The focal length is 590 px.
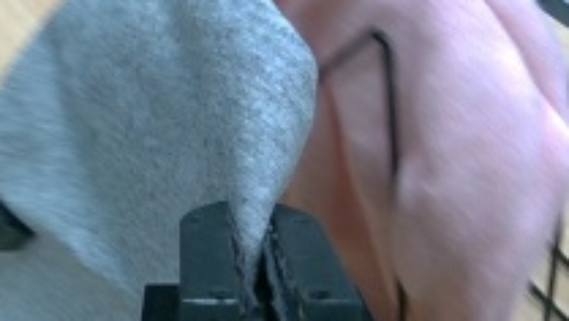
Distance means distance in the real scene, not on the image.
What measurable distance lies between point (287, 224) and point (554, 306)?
11.50 inches

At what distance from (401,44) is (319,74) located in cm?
3.3

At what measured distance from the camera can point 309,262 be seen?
8.8 centimetres

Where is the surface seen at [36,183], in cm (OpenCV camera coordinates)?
(-8.3, 0.7, 18.9)

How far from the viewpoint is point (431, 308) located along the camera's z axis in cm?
22.4

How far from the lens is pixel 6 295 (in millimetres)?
218

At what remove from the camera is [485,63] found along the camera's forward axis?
0.630ft

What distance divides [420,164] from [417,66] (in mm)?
31

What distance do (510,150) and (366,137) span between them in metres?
0.05

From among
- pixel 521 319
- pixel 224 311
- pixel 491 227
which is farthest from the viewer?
pixel 521 319

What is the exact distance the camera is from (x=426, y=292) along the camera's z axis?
221mm

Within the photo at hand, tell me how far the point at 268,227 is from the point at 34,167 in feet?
0.38

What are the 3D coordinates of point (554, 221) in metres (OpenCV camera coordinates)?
(0.088, 0.021, 0.210)

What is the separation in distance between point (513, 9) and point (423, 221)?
0.230 ft

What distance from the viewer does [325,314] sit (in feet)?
0.25

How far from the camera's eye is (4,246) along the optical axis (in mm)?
212

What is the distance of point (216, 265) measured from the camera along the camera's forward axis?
3.37 inches

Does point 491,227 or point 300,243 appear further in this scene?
point 491,227

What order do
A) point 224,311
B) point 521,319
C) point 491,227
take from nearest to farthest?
point 224,311
point 491,227
point 521,319

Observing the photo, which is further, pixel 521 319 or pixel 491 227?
pixel 521 319

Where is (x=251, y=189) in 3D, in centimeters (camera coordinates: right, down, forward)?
(-0.6, 0.5, 10.6)

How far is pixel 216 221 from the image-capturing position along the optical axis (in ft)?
0.34
